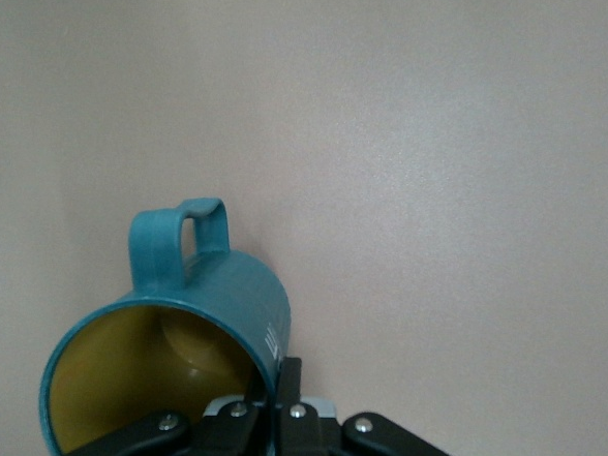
Query: What distance is the cup located at [170, 343] from the camera at?
Result: Roughly 196mm.
Query: Point [130, 444] vs point [396, 3], which is nearer the lens?
Result: Point [130, 444].
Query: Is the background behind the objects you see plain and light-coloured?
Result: Yes, plain pale grey.
Query: farther from camera: point [352, 350] or point [264, 368]?
Result: Point [352, 350].
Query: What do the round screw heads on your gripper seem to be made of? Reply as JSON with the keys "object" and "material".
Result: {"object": "screw heads", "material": "metal"}
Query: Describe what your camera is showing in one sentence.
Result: A blue mug with a yellowish inside is tipped on its side against a plain pale grey surface, with the black gripper fingers at its rim.
